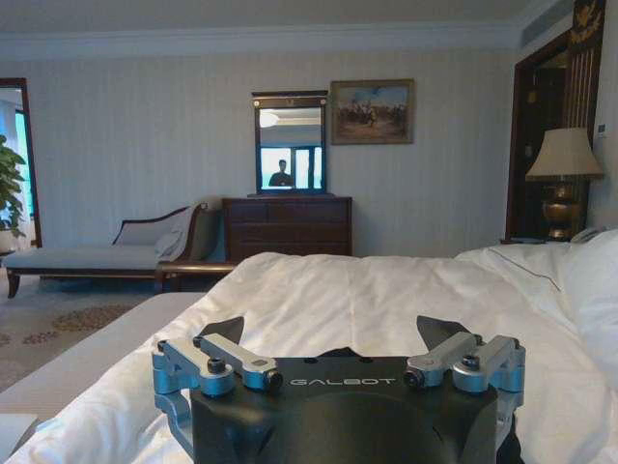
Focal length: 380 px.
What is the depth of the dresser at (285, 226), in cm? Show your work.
True size ≈ 112.5 cm
Opposite edges: (225, 230), (351, 222)
Size in pixels = √((351 − 225)² + (230 − 222)²) = 126 px
Depth = focal length × true size / size in pixels = 380 × 112.5 / 126 = 339.3 cm
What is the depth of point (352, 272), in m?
1.491
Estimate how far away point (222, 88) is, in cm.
371.9
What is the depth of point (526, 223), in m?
3.522
